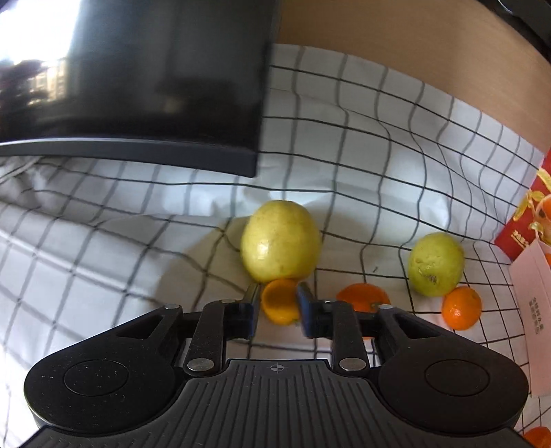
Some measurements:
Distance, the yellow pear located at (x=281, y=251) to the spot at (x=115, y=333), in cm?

Roughly 12.3 centimeters.

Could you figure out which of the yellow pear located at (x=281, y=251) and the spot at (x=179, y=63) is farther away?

The yellow pear located at (x=281, y=251).

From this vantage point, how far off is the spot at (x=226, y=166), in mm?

Roughly 157 millimeters.

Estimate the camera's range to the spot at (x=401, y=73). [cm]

Roughly 22.0 centimeters.

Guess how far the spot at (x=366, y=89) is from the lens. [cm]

Roughly 23.8 centimeters.

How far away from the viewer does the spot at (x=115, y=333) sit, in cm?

Roughly 6.8 centimeters.

